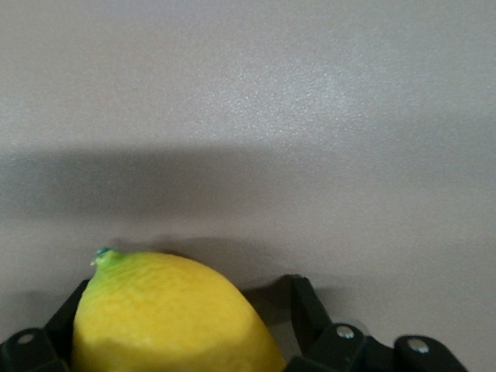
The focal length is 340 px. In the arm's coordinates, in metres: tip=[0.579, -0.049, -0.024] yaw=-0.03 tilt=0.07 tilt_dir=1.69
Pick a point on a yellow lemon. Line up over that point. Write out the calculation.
Yellow lemon: pixel (169, 314)
Spot straight below the gripper: (197, 285)
Offset right in the picture ≈ -0.005 m
Offset up in the picture ≈ 0.014 m, after correcting for the viewing angle (in raw pixels, the point is below the landing spot)
Picture right, in the arm's axes = (cos(yaw), sin(yaw)) = (cos(-0.03), sin(-0.03)) = (1.000, -0.030)
Picture up, in the arm's axes = (-sin(yaw), cos(yaw)) = (0.030, 1.000)
Move = offset right × picture right + offset up × picture up = -0.005 × (1.000, -0.030) + 0.014 × (0.030, 1.000) = (-0.005, 0.014) m
Goal = tip + move = (0.579, -0.049) + (-0.005, 0.014) = (0.574, -0.035) m
Length of the move = √((-0.005)² + 0.014²) = 0.015 m
Lined up before moving (within 0.02 m)? 0.015 < 0.02, so yes
